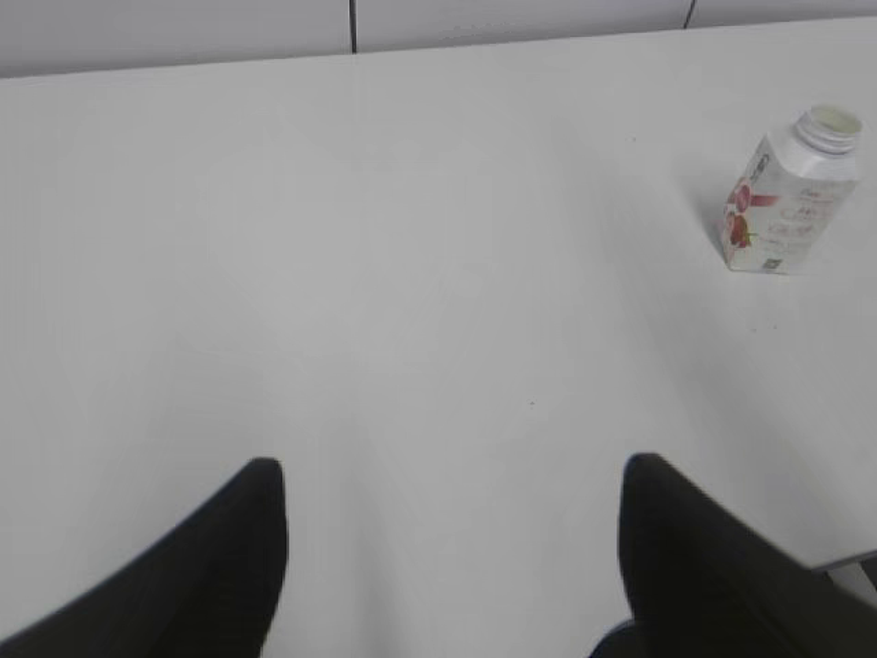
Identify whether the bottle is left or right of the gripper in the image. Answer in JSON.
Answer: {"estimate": "right"}
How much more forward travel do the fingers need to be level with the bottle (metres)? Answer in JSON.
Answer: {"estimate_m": 0.30}
